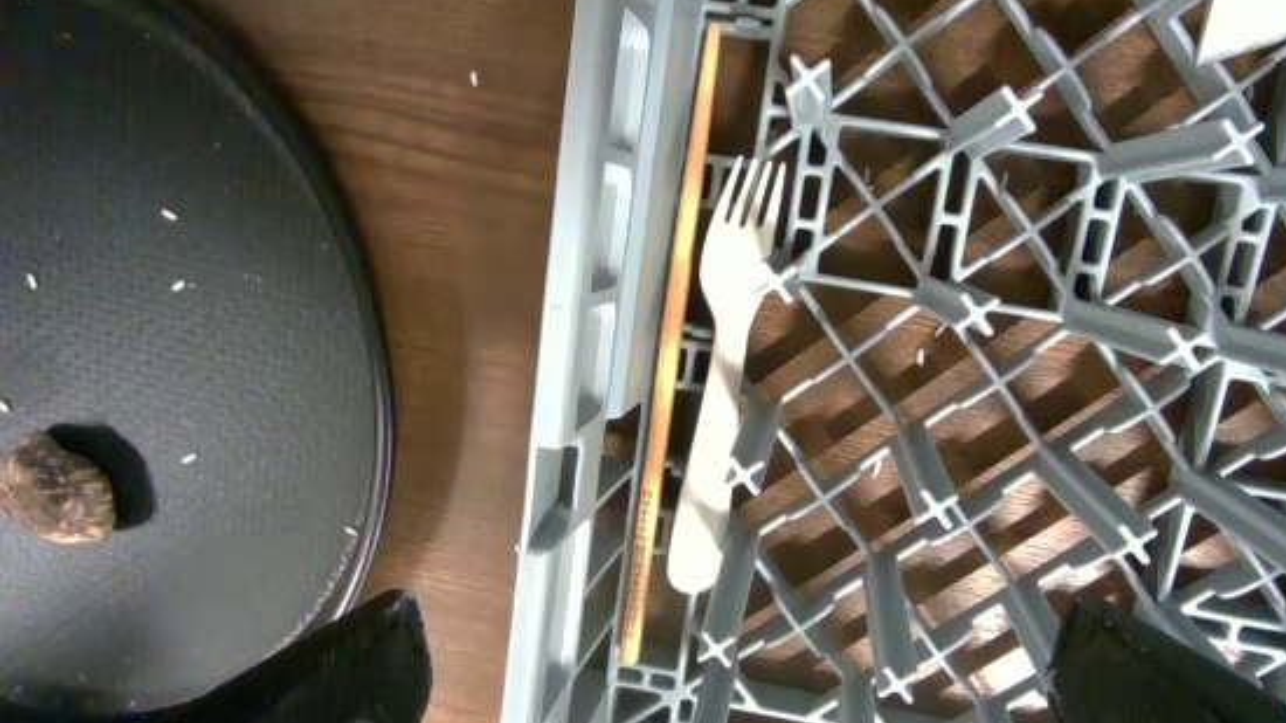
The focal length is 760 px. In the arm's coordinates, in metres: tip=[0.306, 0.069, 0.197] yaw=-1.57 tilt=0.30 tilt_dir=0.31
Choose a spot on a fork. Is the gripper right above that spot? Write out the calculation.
Fork: at (735, 272)
Spot straight below the gripper: (793, 374)
Gap right in the picture ≈ -0.020 m
Gap up in the picture ≈ 0.040 m
Picture right, in the arm's axes = (cos(yaw), sin(yaw)) = (cos(-1.57), sin(-1.57)) = (0.001, -1.000)
Picture up, in the arm's axes = (-sin(yaw), cos(yaw)) = (1.000, 0.001)
Move = gap right · picture right + gap up · picture up = -0.020 · (0.001, -1.000) + 0.040 · (1.000, 0.001) = (0.040, 0.020) m
Target = tip + move = (0.306, 0.069) + (0.040, 0.020) = (0.346, 0.089) m
Length of the move = √(0.040² + 0.020²) = 0.045 m
Lined up (within 0.02 m)? 0.045 ≥ 0.02, so no
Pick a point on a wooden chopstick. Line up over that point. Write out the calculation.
Wooden chopstick: at (679, 288)
Spot straight below the gripper: (793, 374)
Gap right in the picture ≈ -0.040 m
Gap up in the picture ≈ 0.034 m
Picture right, in the arm's axes = (cos(yaw), sin(yaw)) = (cos(-1.57), sin(-1.57)) = (0.001, -1.000)
Picture up, in the arm's axes = (-sin(yaw), cos(yaw)) = (1.000, 0.001)
Move = gap right · picture right + gap up · picture up = -0.040 · (0.001, -1.000) + 0.034 · (1.000, 0.001) = (0.034, 0.040) m
Target = tip + move = (0.306, 0.069) + (0.034, 0.040) = (0.340, 0.109) m
Length of the move = √(0.034² + 0.040²) = 0.052 m
Lined up to begin with (within 0.02 m)? 0.052 ≥ 0.02, so no
